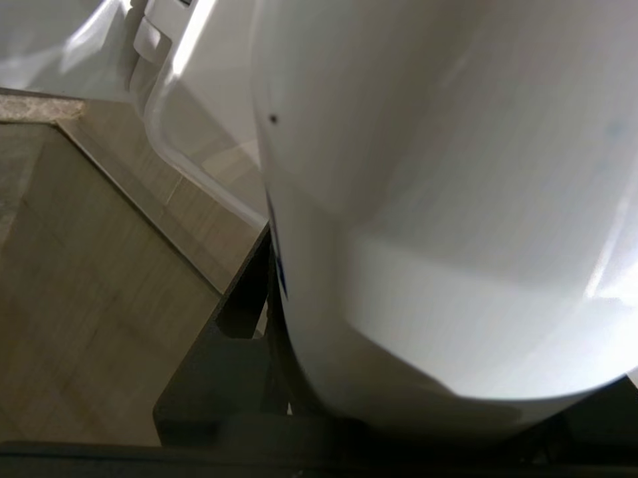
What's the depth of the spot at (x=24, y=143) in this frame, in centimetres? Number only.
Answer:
78.7
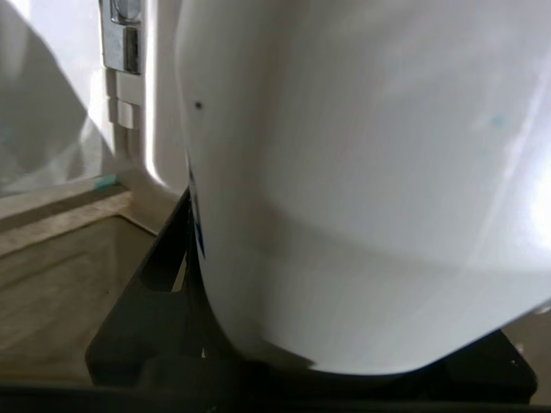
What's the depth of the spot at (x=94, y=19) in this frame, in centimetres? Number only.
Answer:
23.4
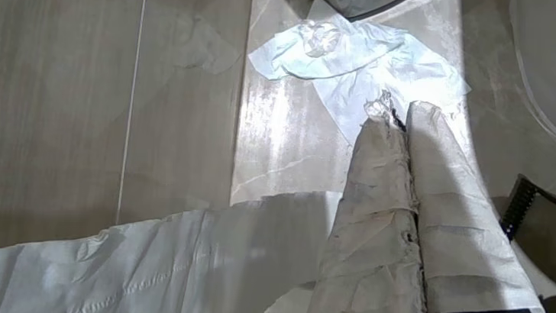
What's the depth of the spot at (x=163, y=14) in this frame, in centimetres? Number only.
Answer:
40.2
